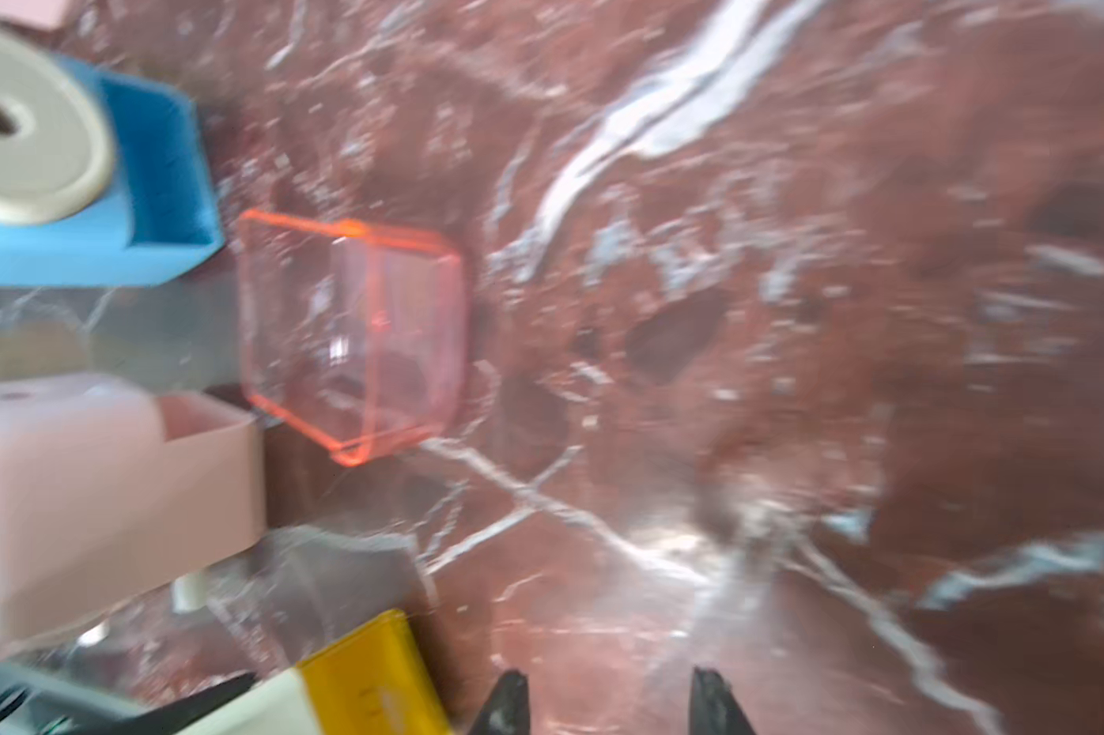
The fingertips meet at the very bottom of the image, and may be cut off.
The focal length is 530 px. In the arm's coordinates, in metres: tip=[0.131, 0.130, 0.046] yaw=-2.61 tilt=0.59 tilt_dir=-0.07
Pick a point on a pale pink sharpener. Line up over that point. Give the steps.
Pale pink sharpener: at (93, 491)
Spot straight below the gripper: (689, 596)
Gap right in the image ≈ -0.173 m
Gap up in the image ≈ 0.011 m
Image right, in the arm's axes = (cos(yaw), sin(yaw)) = (cos(-2.61), sin(-2.61)) = (-0.862, -0.507)
Image up, in the arm's axes = (-sin(yaw), cos(yaw)) = (0.507, -0.862)
Move = gap right × image right + gap up × image up = -0.173 × (-0.862, -0.507) + 0.011 × (0.507, -0.862) = (0.155, 0.078) m
New position = tip + move = (0.131, 0.130) + (0.155, 0.078) = (0.286, 0.208) m
Distance to move = √(0.155² + 0.078²) = 0.174 m
Lined up already (within 0.02 m)? 0.174 ≥ 0.02, so no
